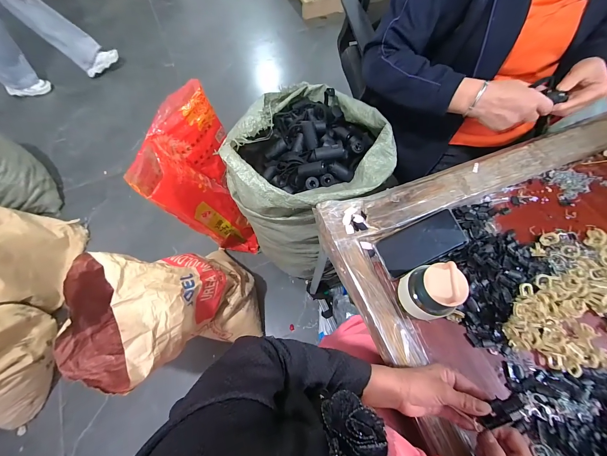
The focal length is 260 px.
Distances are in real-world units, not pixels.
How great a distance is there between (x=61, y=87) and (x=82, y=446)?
204.1 cm

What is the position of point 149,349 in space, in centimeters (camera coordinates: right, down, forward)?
(-35.9, 28.4, 61.3)

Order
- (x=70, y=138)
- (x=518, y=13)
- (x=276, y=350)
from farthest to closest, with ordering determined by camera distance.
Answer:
(x=70, y=138), (x=518, y=13), (x=276, y=350)

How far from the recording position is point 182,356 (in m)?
1.156

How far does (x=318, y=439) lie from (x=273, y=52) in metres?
2.295

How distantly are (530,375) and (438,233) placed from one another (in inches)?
9.97

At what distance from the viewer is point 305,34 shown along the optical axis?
6.188 ft

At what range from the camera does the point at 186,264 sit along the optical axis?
809 mm

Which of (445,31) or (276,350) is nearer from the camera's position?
(276,350)

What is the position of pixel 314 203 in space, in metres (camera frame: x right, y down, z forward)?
(0.022, -0.049, 0.530)

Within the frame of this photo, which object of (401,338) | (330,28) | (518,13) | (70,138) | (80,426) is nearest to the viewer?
(401,338)

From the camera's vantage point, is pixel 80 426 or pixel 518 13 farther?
pixel 80 426

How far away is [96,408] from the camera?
3.173 feet

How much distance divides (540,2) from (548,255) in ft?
1.497

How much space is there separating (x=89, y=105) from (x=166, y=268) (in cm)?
182.2

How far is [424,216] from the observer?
0.489 metres

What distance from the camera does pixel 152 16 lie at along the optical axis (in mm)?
2001

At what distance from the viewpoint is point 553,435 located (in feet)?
1.210

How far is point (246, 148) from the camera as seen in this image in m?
0.684

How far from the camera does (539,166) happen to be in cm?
53.2

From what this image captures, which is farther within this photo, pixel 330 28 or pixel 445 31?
pixel 330 28

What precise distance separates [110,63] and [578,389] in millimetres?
2425

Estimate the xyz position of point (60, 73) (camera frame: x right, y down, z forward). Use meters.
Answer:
(-1.569, -0.993, 1.692)
